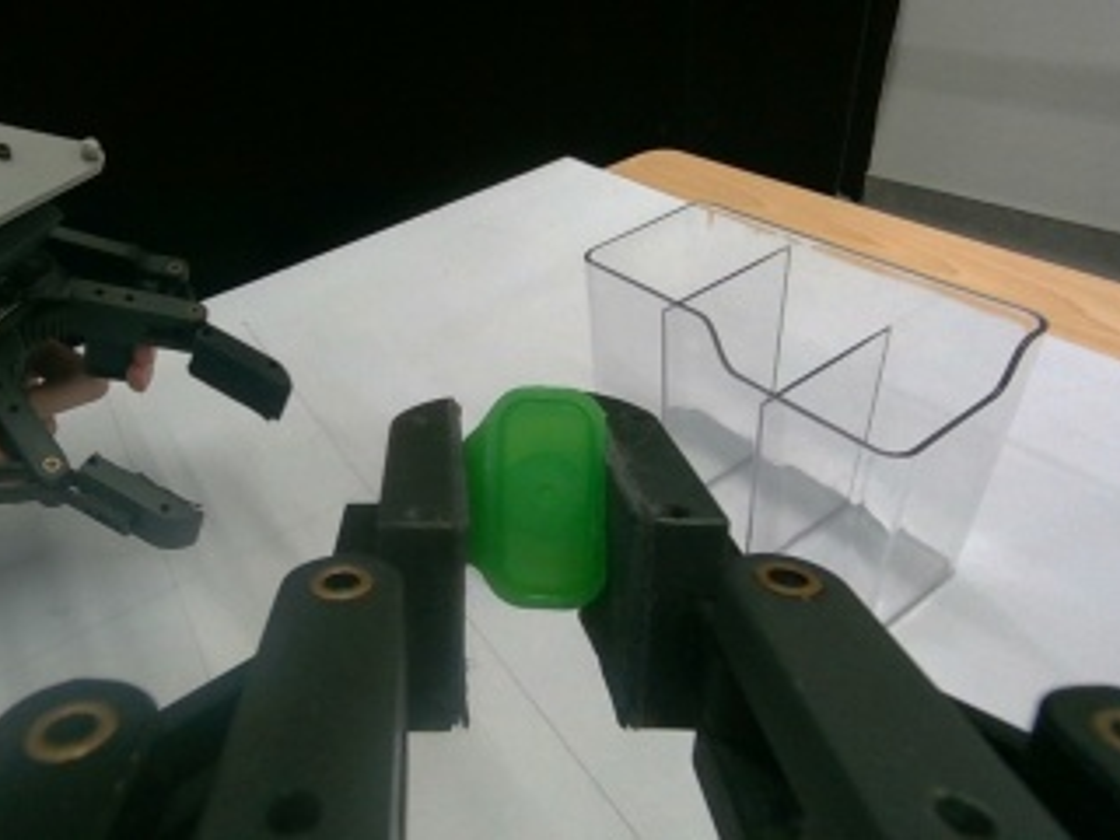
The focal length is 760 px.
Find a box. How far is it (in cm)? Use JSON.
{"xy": [824, 369], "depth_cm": 23.5}
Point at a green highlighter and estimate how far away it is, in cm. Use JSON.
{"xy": [537, 446], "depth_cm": 8.8}
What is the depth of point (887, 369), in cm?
25.3
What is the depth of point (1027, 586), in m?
0.251
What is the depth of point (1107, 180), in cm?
137.8
